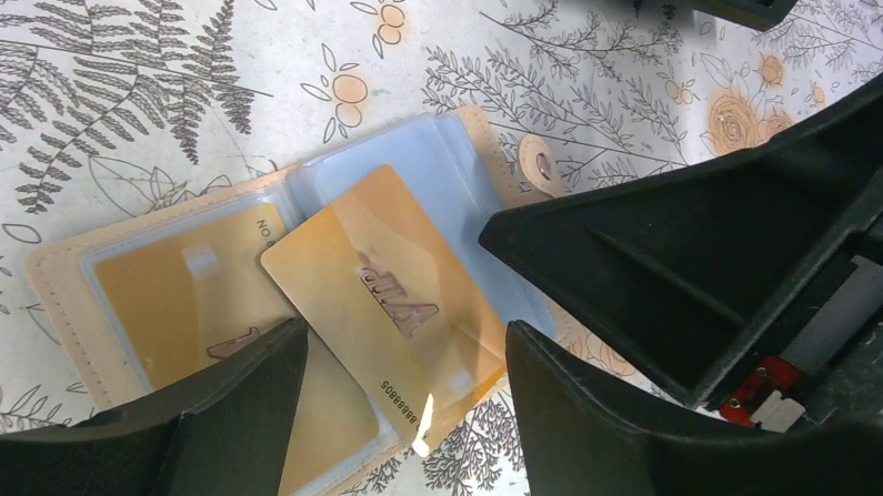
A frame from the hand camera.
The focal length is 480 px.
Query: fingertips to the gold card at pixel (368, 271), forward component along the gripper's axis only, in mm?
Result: The gold card at pixel (368, 271) is 20 millimeters ahead.
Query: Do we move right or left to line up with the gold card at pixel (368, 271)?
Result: The gold card at pixel (368, 271)? left.
